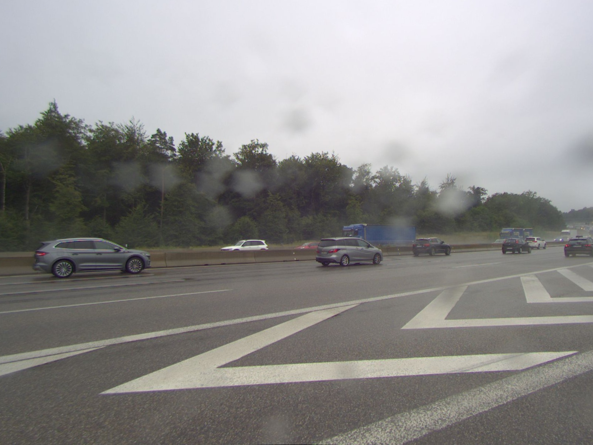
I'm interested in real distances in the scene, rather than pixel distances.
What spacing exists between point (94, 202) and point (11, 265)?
71661mm

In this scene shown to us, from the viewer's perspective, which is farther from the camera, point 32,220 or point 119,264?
point 32,220

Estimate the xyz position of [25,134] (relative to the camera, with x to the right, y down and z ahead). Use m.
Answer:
(-48.81, -15.17, 66.16)

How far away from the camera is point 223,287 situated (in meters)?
10.5

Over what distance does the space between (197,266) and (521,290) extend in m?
17.7

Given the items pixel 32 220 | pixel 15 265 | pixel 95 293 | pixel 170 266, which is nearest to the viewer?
pixel 15 265

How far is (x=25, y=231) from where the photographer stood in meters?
58.2

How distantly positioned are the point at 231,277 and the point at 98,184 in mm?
78184

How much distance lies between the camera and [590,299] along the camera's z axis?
7951mm

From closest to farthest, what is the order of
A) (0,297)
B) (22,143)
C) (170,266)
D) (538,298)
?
(538,298) → (0,297) → (170,266) → (22,143)

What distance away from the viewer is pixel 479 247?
4604cm

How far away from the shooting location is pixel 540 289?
374 inches

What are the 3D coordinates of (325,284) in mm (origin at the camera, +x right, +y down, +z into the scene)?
(830, 1720, 10432)

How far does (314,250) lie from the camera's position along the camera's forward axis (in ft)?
66.3

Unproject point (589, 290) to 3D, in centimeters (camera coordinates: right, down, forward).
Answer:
(742, 165, 918)

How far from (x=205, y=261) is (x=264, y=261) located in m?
4.41

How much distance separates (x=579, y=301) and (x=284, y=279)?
7.90 m

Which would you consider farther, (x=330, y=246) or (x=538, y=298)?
(x=330, y=246)

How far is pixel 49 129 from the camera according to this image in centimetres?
6669

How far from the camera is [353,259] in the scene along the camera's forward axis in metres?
20.8

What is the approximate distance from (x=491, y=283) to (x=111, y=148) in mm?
83242

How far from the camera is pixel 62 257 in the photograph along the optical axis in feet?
49.4

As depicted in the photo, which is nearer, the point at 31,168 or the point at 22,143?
the point at 31,168
